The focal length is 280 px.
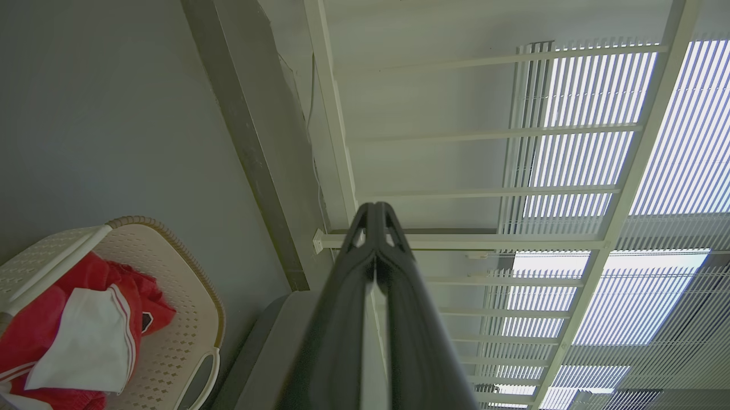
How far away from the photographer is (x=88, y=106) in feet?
1.249

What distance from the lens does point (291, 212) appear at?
847 millimetres

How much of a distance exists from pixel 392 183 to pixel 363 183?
0.114 meters

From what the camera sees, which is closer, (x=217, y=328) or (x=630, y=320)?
(x=217, y=328)

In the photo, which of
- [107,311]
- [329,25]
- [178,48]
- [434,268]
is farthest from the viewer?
[434,268]

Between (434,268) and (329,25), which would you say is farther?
(434,268)

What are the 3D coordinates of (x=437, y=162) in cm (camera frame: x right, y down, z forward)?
(26.9, -11.9, 100.8)

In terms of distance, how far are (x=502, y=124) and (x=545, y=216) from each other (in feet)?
1.208

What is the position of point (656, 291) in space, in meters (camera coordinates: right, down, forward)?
(1.217, 0.401, 1.082)

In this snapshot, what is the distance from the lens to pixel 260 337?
65.6 centimetres

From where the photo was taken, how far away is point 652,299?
1.103 meters

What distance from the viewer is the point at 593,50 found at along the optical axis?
2.410ft

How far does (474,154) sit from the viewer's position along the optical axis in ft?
3.174

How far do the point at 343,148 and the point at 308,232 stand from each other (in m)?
0.339

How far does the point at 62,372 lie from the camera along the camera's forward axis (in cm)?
29.8

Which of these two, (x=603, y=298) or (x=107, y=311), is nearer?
(x=107, y=311)

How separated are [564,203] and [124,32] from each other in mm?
1237

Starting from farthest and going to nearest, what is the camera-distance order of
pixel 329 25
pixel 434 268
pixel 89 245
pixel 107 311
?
pixel 434 268 > pixel 329 25 > pixel 107 311 > pixel 89 245

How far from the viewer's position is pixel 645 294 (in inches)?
43.13

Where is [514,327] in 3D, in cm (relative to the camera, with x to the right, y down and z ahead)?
(63.8, 55.7, 114.5)

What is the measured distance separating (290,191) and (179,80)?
0.400 meters

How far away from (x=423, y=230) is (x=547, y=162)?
0.492 m

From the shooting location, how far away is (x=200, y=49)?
584 millimetres
